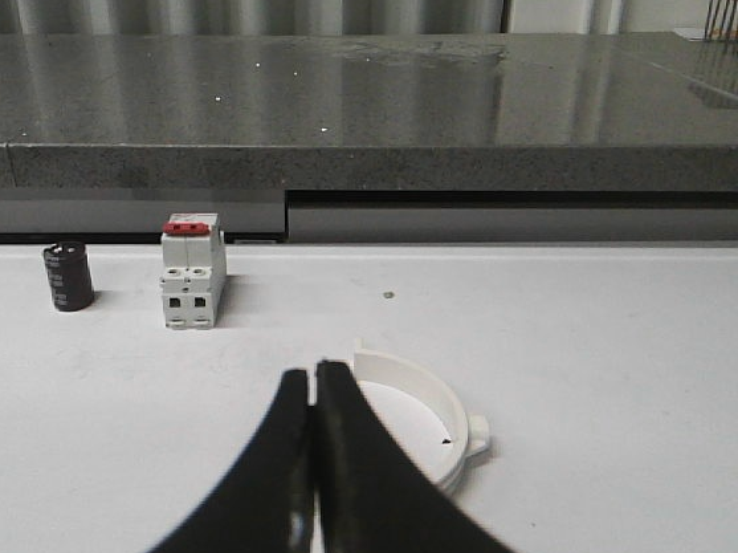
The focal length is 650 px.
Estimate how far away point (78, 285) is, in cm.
48.9
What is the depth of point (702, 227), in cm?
58.4
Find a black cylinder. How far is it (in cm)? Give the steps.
Pixel: (65, 259)
Edge pixels: (62, 243), (75, 309)
Apparent span = √((75 − 62)² + (309 − 243)²) = 67 px
Actual span ≈ 5.1 cm
Depth = focal length × actual span / apparent span = 650 × 5.1 / 67 = 49.5 cm
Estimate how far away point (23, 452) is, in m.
0.363
